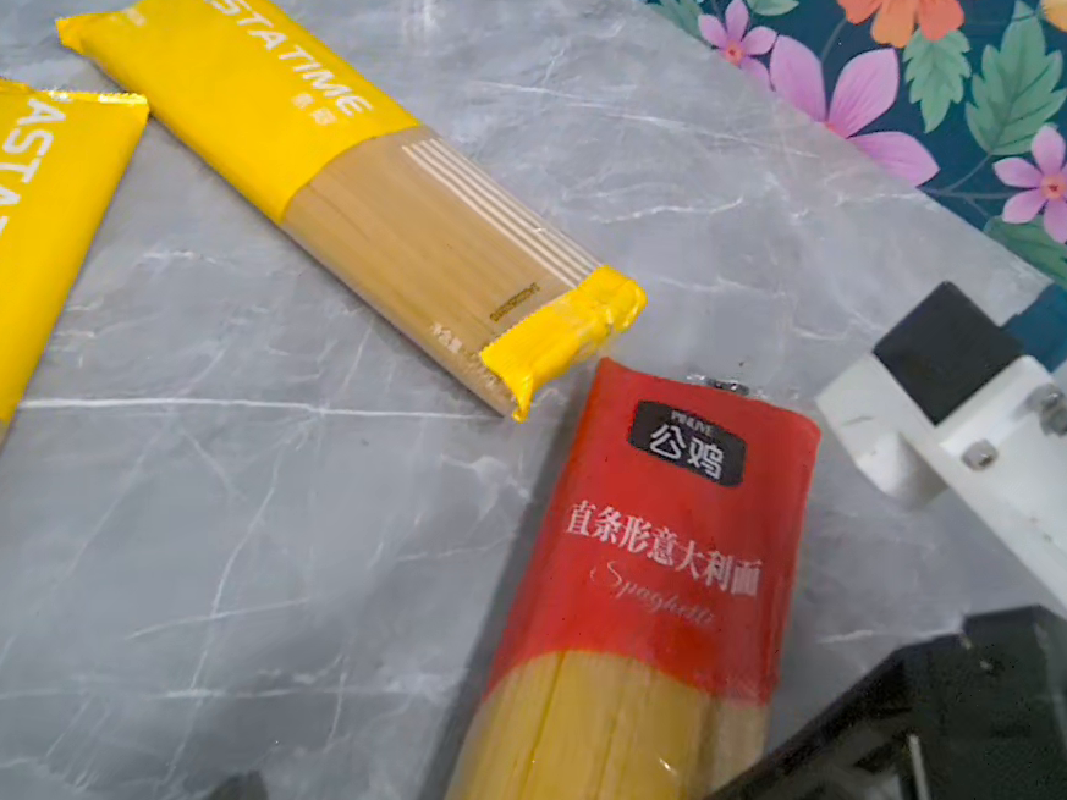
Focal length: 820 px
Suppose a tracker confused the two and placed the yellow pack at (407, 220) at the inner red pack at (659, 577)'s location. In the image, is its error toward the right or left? Right.
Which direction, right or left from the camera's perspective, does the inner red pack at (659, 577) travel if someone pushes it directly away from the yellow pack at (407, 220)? Right.
